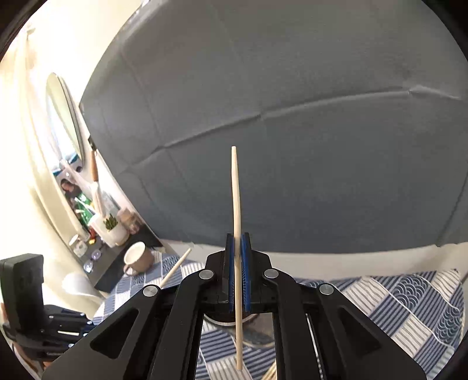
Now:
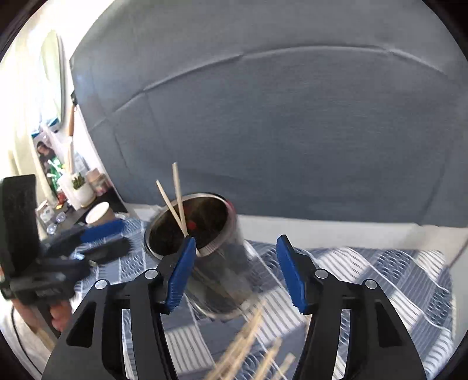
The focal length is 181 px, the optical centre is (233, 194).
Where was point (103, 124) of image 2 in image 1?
[128, 173]
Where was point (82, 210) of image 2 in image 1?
[118, 249]
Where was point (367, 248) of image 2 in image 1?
[388, 275]
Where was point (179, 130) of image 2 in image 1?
[207, 184]
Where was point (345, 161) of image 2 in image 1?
[365, 204]
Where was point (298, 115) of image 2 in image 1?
[320, 169]
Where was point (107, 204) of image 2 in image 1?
[142, 244]
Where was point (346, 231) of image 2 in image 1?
[369, 259]
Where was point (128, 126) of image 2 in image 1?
[154, 176]
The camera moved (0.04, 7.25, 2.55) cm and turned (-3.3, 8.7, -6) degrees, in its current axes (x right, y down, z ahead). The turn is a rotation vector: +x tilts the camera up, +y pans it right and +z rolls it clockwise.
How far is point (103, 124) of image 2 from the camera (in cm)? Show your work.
Match in image 1: (128, 173)
Lens distortion: too large to triangulate
Estimated depth ≈ 38.9 cm
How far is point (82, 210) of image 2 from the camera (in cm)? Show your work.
Match in image 1: (118, 249)
Lens distortion: too large to triangulate
Estimated depth ≈ 49.4 cm
